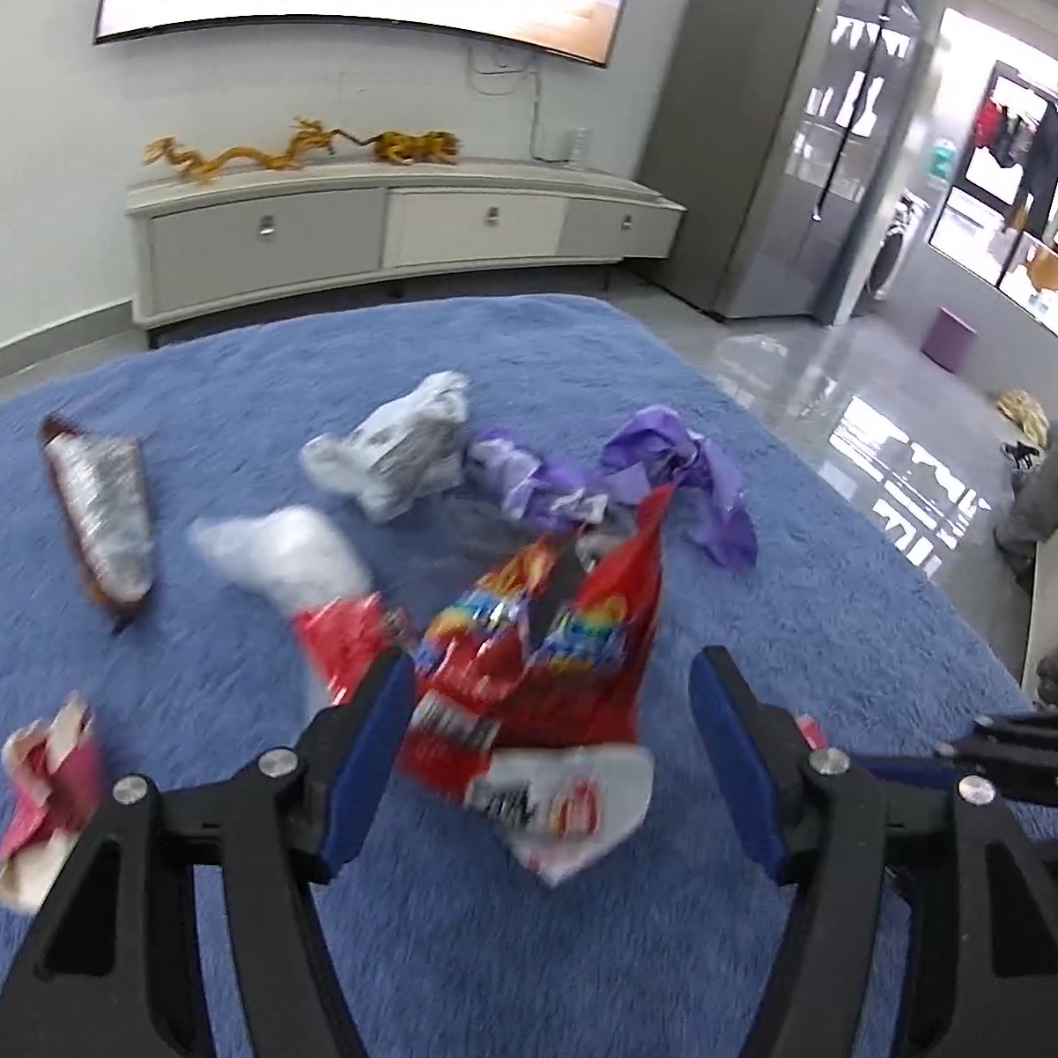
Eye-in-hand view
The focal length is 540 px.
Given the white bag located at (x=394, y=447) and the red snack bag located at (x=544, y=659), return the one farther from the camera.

the white bag

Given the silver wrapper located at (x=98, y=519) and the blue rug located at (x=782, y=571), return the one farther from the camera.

the blue rug

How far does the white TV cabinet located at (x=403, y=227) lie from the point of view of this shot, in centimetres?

118.1 cm

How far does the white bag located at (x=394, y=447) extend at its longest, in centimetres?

6.4 cm

